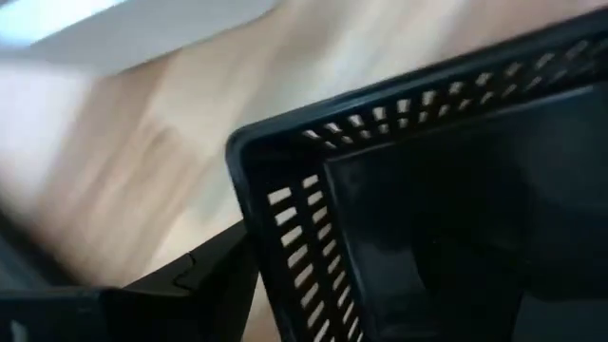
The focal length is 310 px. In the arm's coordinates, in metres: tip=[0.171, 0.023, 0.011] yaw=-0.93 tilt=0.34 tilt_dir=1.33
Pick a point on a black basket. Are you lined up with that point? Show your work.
Black basket: pixel (402, 221)
Spot straight below the gripper: (342, 213)
Error right in the image ≈ 0.025 m
Error up in the image ≈ -0.003 m
Image right, in the arm's axes = (cos(yaw), sin(yaw)) = (cos(-0.93), sin(-0.93)) = (0.598, -0.802)
Image up, in the arm's axes = (-sin(yaw), cos(yaw)) = (0.802, 0.598)
Move = error right × image right + error up × image up = 0.025 × (0.598, -0.802) + (-0.003) × (0.802, 0.598) = (0.013, -0.022) m
Goal = tip + move = (0.171, 0.023) + (0.013, -0.022) = (0.184, 0.001) m
Length of the move = √(0.013² + (-0.022)²) = 0.026 m
Lined up (within 0.02 m)? 0.026 ≥ 0.02, so no
